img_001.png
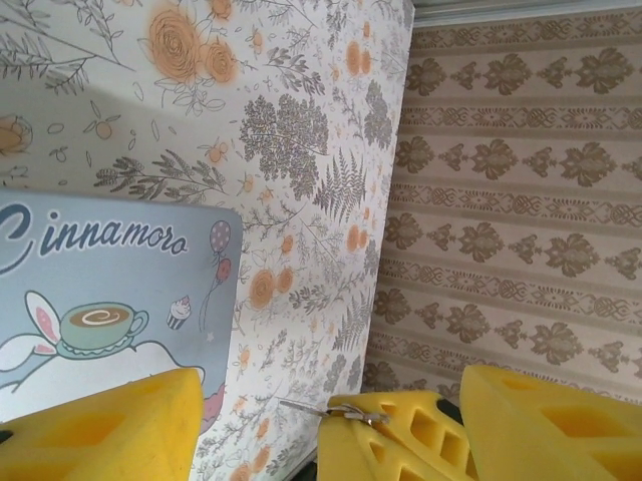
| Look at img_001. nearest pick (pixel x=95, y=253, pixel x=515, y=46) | pixel x=95, y=253 |
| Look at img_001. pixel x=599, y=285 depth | 59 cm |
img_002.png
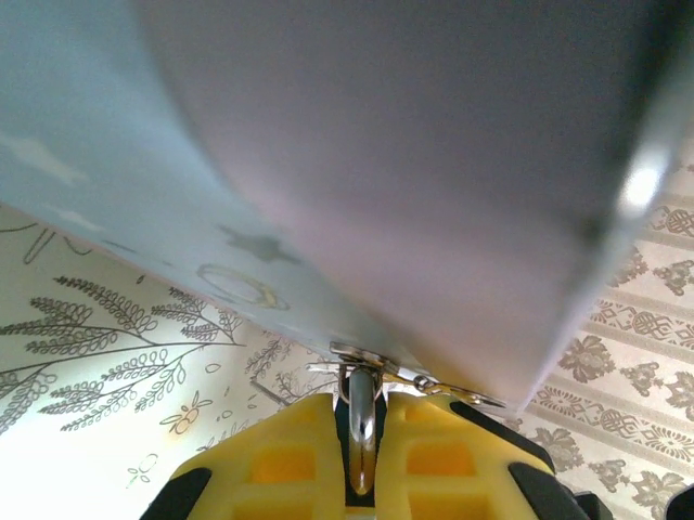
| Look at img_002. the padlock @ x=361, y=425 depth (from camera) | 7 cm |
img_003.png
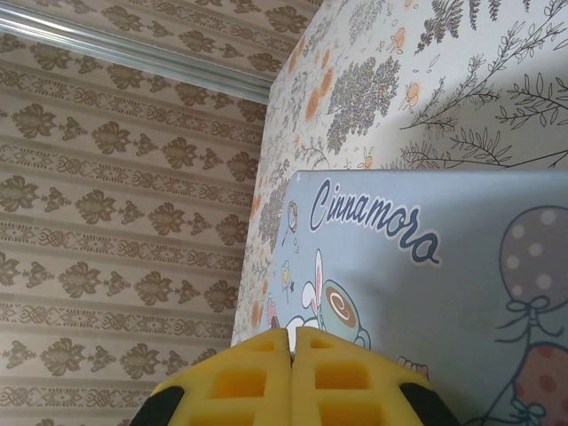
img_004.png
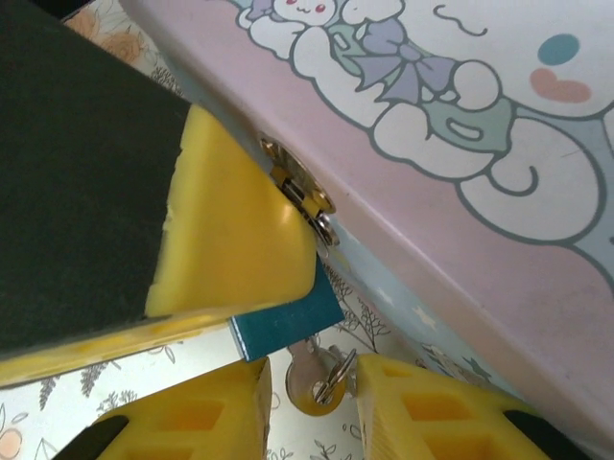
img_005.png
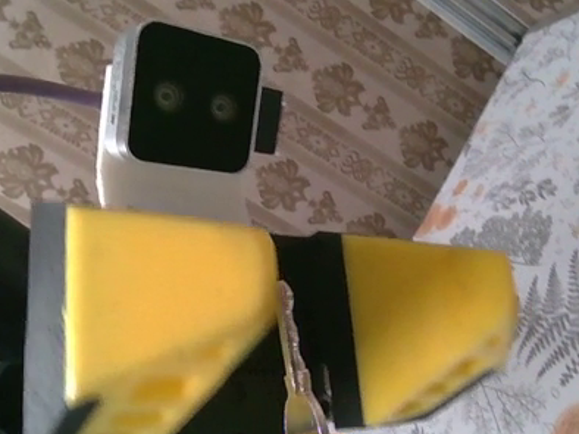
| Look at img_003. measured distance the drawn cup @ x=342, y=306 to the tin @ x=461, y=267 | 5 cm |
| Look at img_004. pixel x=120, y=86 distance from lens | 6 cm |
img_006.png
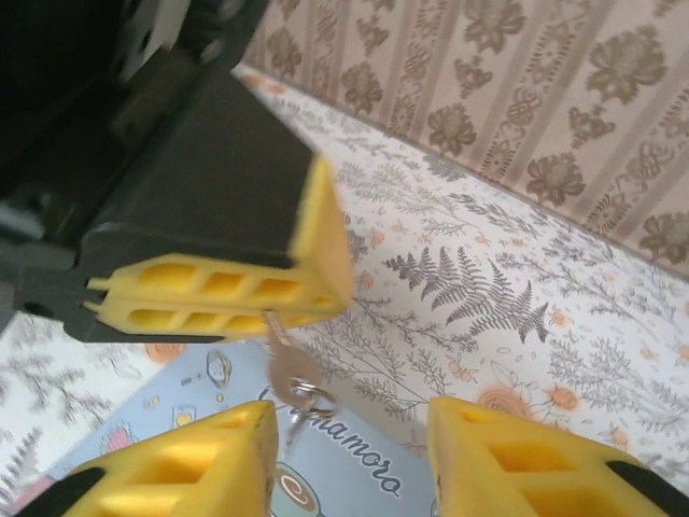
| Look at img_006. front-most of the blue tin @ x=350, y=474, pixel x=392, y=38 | the blue tin @ x=350, y=474 |
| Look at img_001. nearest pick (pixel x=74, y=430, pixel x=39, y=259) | pixel x=74, y=430 |
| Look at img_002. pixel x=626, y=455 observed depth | 56 cm |
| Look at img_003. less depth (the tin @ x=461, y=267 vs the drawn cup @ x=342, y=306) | the tin |
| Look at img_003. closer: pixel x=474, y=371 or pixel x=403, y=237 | pixel x=474, y=371 |
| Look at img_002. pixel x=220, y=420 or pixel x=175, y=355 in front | pixel x=175, y=355 |
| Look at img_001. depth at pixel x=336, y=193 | 50 cm |
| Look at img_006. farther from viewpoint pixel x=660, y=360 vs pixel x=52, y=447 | pixel x=660, y=360 |
